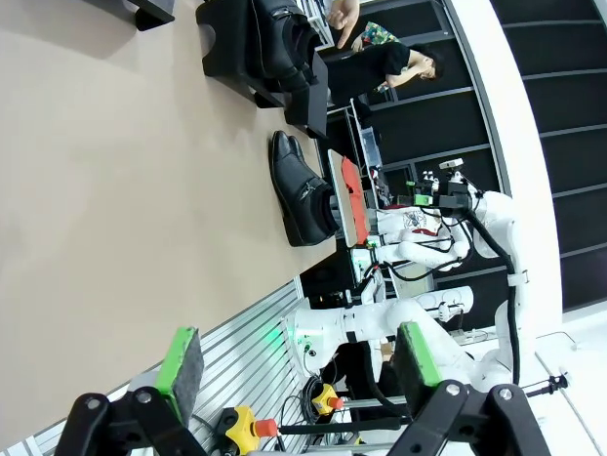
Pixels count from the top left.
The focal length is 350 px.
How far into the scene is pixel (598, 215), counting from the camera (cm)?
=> Roughly 364.5 cm.
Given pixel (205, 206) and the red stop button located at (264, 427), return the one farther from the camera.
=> I think the red stop button located at (264, 427).
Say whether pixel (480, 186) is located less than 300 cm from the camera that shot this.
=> no
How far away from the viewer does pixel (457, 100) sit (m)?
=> I'd estimate 4.466 m.
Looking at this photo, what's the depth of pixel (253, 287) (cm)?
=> Looks like 57.8 cm.
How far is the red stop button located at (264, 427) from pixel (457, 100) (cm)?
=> It's about 498.5 cm.
